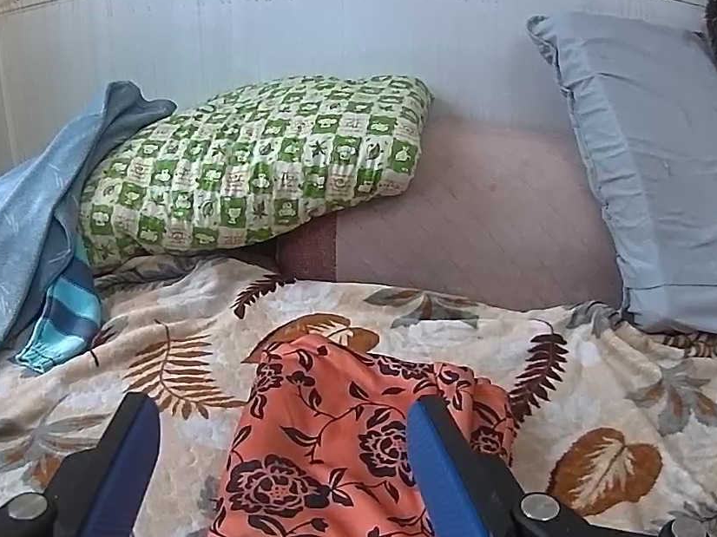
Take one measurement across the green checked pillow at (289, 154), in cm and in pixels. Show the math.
True size: about 51.2 cm
Opposite edges: (81, 206), (423, 121)
Size in pixels = sqrt((423 - 81)^2 + (206 - 121)^2) = 352 px
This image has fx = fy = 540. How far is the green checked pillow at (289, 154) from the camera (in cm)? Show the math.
Depth = focal length * true size / size in pixels = 540 * 51.2 / 352 = 78.5 cm
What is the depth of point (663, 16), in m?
0.75
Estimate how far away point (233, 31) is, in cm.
101.7
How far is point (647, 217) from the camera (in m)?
0.57
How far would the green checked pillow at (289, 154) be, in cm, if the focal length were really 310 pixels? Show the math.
Depth = focal length * true size / size in pixels = 310 * 51.2 / 352 = 45.1 cm
